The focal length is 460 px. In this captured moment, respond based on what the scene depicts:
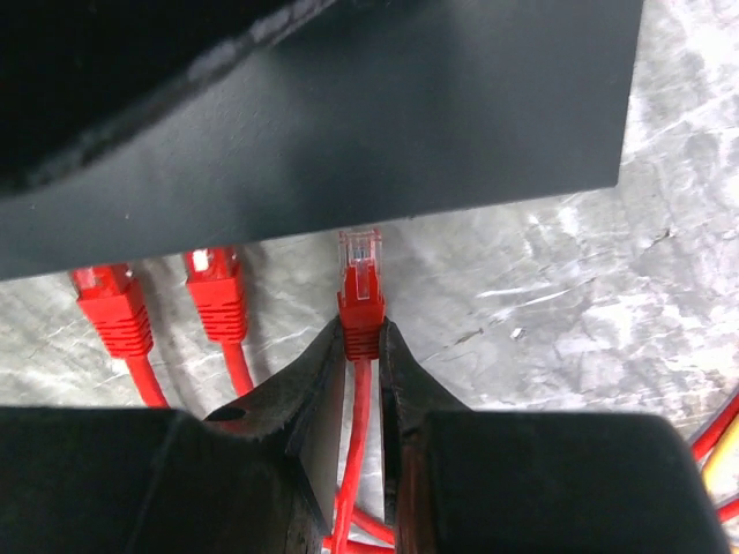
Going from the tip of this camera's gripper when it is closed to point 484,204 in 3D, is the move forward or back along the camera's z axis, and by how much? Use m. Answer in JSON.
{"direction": "back", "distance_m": 0.042}

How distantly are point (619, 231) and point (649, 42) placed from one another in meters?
0.054

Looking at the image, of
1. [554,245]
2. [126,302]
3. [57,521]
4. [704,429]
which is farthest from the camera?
[704,429]

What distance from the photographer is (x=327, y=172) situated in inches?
3.91

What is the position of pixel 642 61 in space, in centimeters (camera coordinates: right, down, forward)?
(6.9, -5.6, 11.8)

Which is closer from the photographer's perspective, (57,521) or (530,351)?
(57,521)

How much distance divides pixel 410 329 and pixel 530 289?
1.66 inches

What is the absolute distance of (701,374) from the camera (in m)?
0.179

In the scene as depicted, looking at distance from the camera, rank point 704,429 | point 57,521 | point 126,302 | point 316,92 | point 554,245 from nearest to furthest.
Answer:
1. point 57,521
2. point 316,92
3. point 126,302
4. point 554,245
5. point 704,429

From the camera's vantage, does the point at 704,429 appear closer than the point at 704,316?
No

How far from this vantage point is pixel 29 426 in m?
0.033

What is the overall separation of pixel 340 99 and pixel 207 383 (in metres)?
0.111

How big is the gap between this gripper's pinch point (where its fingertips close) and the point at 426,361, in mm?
29

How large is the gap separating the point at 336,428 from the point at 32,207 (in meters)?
0.085

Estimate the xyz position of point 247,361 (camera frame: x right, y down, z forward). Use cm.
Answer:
(-4.4, 3.0, 15.4)

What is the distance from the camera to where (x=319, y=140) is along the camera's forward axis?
0.096m

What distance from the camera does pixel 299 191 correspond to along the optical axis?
0.101 meters

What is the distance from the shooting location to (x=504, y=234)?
0.457ft

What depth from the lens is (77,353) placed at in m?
0.146

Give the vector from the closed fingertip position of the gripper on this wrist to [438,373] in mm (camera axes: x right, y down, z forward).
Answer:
(27, 17, 16)

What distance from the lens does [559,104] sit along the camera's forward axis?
9.7cm

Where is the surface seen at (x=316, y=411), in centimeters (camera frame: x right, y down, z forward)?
(-1.1, 2.4, 8.1)

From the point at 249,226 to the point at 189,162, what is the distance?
1.9 cm

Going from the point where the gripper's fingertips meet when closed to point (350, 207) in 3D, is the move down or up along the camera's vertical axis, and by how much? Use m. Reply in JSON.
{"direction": "up", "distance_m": 0.034}

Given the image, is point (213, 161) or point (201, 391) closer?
point (213, 161)

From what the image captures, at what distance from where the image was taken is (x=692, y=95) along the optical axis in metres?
0.124
